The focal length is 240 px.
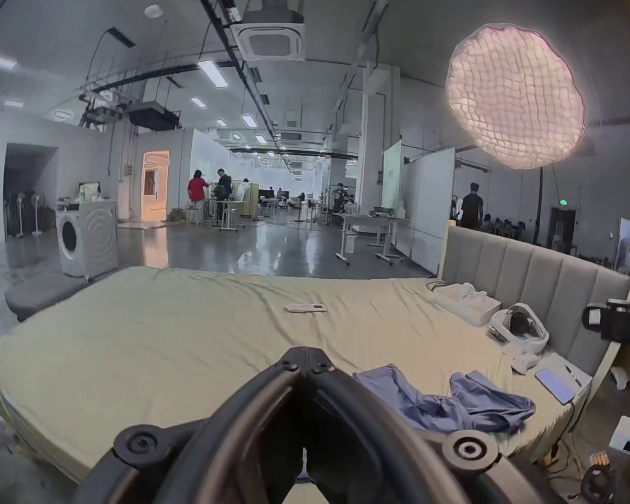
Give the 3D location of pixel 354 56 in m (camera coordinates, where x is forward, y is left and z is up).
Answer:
(4.935, -1.071, 5.272)

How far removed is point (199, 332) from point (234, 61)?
5056 millimetres

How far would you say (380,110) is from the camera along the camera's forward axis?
18.975ft

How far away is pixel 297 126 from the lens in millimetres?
7328

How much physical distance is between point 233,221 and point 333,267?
12.716 ft

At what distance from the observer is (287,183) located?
7447 millimetres

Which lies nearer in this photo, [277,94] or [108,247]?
[108,247]

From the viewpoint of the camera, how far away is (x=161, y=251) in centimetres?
341.9

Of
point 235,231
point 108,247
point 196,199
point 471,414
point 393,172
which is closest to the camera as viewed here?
point 471,414

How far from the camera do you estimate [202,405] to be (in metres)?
0.40

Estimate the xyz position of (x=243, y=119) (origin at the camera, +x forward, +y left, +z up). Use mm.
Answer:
(6802, 2340, 4336)

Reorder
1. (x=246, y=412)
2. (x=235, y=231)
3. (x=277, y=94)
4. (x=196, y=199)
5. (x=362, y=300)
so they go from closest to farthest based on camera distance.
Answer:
(x=246, y=412), (x=362, y=300), (x=235, y=231), (x=196, y=199), (x=277, y=94)

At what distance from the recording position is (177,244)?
3969 millimetres

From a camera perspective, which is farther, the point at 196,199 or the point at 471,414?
the point at 196,199

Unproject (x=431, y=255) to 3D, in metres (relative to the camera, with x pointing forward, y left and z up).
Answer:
(3.235, -1.703, -0.062)

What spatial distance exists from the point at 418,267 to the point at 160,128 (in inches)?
322.77

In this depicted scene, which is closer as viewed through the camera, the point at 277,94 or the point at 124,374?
the point at 124,374

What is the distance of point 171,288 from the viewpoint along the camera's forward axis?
3.178 ft

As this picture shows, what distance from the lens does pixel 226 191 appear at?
20.996ft

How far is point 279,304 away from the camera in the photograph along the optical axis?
946 mm

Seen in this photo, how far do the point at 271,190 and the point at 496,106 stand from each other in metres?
6.75

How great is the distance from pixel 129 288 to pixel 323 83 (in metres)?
7.83

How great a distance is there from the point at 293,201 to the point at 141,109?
5446mm
